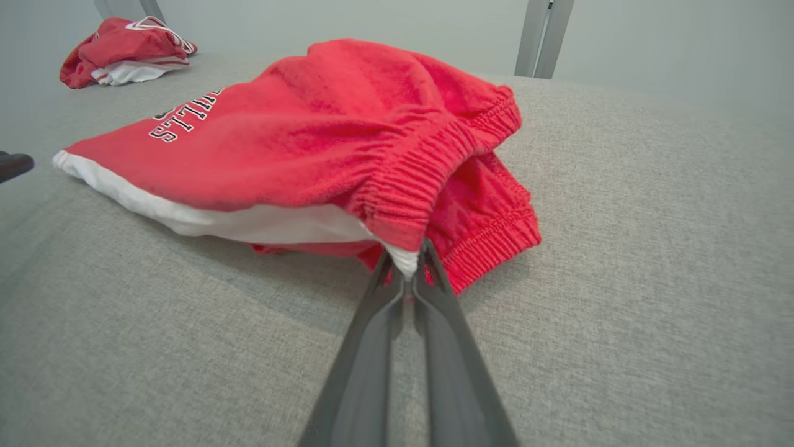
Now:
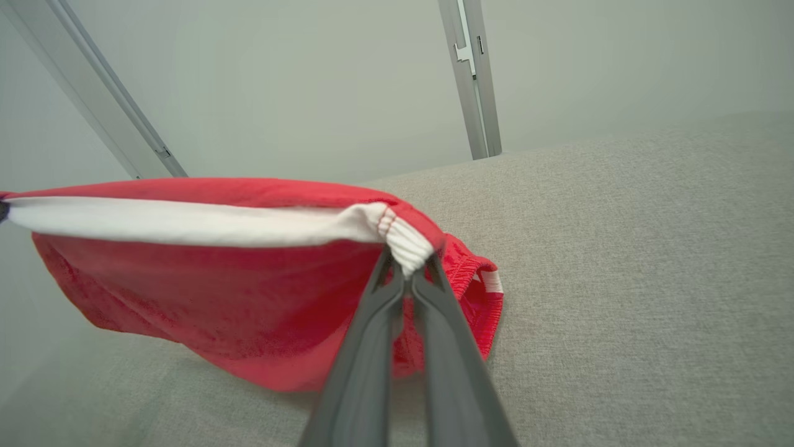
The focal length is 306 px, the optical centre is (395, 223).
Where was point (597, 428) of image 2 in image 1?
out of view
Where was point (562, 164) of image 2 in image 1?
[670, 114]
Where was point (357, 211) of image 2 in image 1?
moved
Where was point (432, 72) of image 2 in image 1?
out of view
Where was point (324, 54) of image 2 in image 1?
out of view
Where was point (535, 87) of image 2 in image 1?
[625, 17]
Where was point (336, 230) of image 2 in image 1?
moved
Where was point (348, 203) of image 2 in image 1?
moved
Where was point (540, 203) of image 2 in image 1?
[646, 154]
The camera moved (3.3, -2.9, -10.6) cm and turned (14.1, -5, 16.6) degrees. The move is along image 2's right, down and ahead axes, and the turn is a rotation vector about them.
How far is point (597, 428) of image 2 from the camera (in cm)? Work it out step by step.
Same point in image 1: out of view, so can't triangulate
Estimated depth ≈ 15.9 cm
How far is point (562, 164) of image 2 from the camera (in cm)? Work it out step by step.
Same point in image 1: (670, 114)
Lens distortion: too large to triangulate
Estimated depth ≈ 37.2 cm
